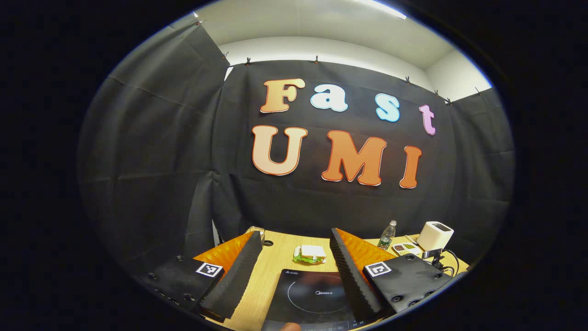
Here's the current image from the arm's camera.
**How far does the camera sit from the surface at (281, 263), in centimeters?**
47.4 centimeters, roughly.

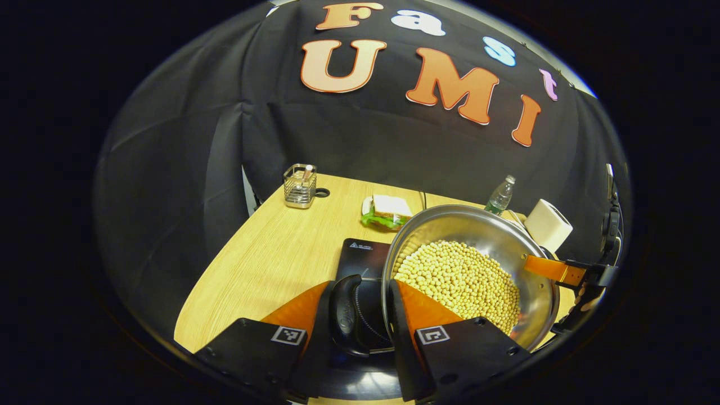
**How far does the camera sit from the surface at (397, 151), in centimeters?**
66.3 centimeters, roughly.

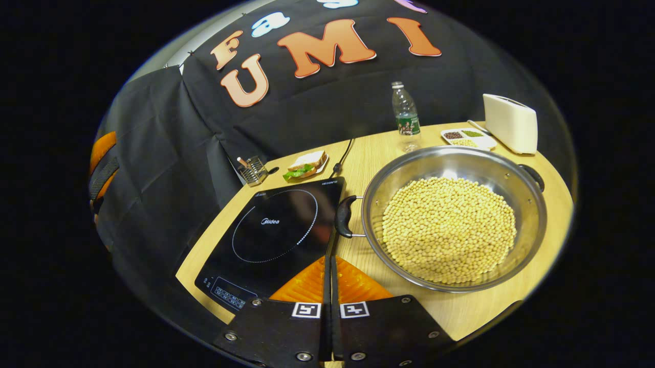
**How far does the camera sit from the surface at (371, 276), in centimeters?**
18.8 centimeters, roughly.

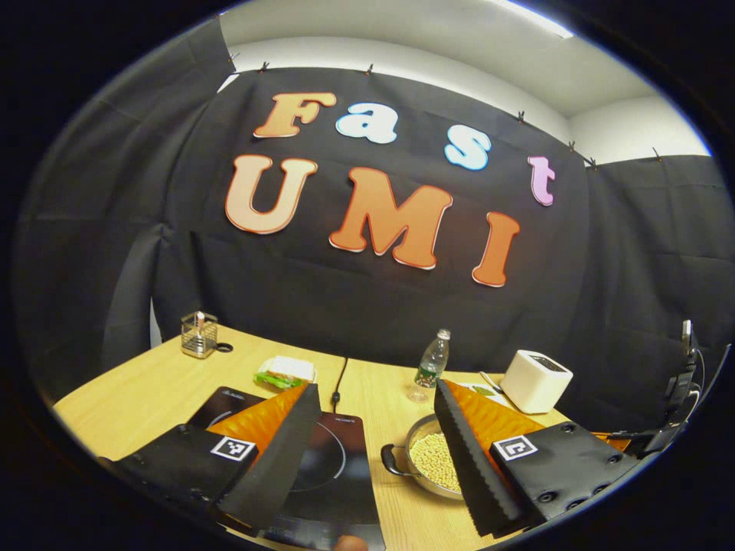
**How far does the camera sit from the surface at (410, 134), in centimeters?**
72.9 centimeters, roughly.

